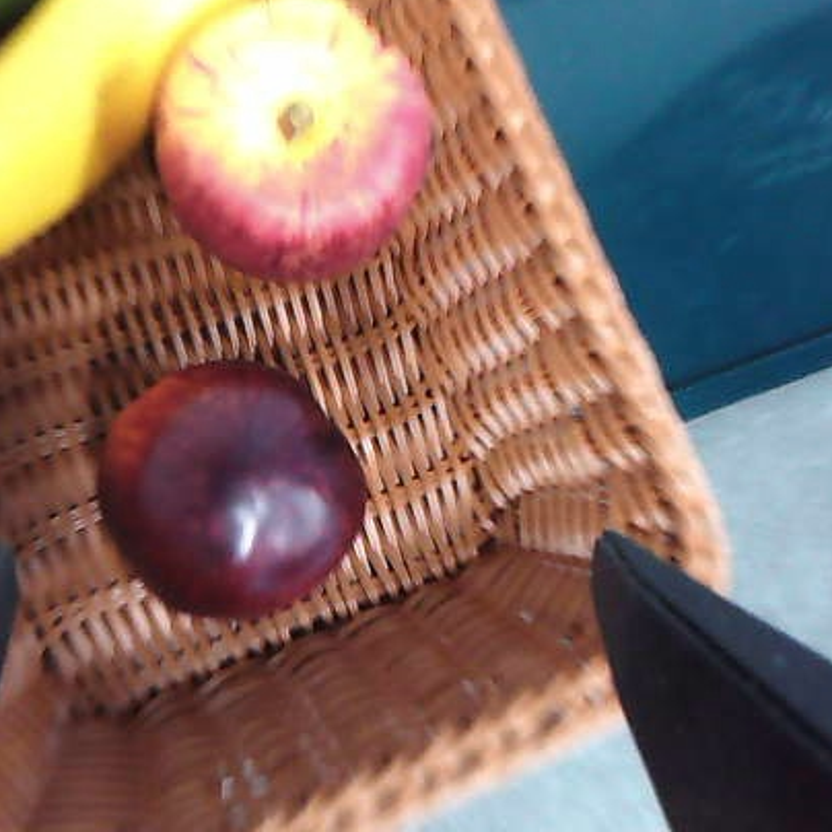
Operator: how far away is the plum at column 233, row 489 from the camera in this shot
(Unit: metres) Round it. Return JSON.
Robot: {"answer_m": 0.20}
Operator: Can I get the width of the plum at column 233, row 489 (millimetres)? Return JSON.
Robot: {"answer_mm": 55}
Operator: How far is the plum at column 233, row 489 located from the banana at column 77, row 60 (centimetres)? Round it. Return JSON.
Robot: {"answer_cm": 11}
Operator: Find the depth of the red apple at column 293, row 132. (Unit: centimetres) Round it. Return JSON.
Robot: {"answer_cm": 22}
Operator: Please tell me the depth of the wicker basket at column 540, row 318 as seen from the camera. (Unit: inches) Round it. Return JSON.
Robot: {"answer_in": 10}
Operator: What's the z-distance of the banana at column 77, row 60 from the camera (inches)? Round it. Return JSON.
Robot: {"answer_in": 9}
